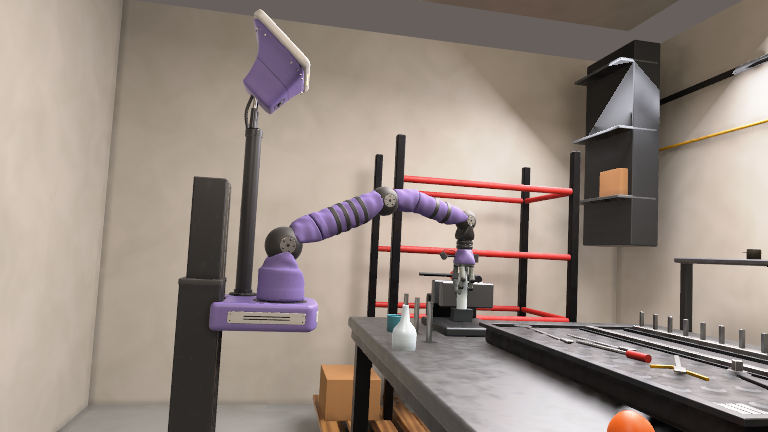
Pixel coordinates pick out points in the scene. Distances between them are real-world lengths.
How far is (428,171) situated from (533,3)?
1.553m

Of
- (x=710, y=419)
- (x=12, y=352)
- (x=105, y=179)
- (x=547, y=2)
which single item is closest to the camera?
(x=710, y=419)

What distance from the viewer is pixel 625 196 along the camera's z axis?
3.422 m

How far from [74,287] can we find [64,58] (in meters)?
1.271

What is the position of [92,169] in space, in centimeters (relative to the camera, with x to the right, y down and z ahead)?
(-176.8, -28.2, 324.7)

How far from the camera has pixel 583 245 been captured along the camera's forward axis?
13.789 ft

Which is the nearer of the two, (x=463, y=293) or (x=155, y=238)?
(x=463, y=293)

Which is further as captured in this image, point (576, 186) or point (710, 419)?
point (576, 186)

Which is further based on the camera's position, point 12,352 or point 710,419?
point 12,352

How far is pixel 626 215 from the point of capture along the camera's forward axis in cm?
346.9

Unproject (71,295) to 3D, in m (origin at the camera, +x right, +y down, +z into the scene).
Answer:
(-1.774, 0.451, 3.038)

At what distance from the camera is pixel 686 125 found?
3.613 meters

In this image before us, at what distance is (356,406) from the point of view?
245.7 centimetres

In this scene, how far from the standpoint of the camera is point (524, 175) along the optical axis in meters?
3.897

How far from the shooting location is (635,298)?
4010mm

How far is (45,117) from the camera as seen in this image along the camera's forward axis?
2.561 m

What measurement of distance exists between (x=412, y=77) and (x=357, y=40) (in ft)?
1.594

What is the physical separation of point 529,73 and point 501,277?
5.280 feet

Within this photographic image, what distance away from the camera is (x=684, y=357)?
1467 millimetres

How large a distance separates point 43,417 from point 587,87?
4043 mm

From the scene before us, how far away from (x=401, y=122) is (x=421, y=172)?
39.9cm

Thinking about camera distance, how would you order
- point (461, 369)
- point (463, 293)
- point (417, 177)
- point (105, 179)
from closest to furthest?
point (461, 369)
point (463, 293)
point (417, 177)
point (105, 179)

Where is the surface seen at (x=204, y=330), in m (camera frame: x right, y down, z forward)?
(-0.508, 0.324, 1.514)
